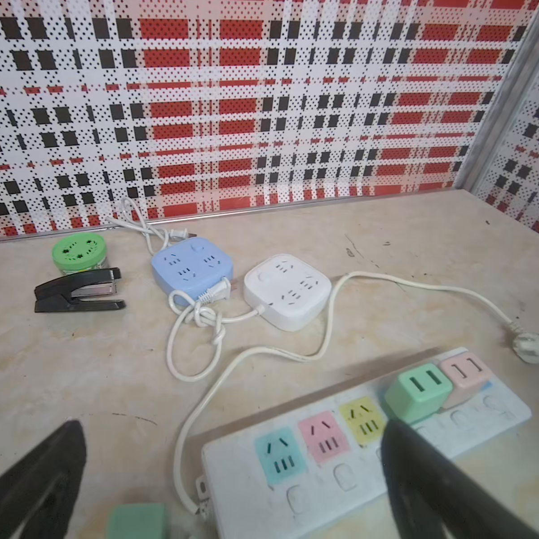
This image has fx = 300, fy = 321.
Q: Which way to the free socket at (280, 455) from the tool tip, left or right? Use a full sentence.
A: Measured against the claw, the free socket at (280, 455) lies right.
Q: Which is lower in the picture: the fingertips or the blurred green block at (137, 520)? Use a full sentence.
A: In the picture, the blurred green block at (137, 520) appears lower than the fingertips.
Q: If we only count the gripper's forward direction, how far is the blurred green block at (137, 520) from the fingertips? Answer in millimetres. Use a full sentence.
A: Depth-wise, along the approach, the blurred green block at (137, 520) lies in front of the fingers by 59mm.
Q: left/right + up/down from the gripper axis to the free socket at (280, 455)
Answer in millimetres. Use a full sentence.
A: The alignment correction needed for the free socket at (280, 455) in the gripper frame is 41mm to the right and 155mm down.
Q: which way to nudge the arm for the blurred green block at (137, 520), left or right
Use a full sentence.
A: Relative to the gripper, the blurred green block at (137, 520) is on the left.
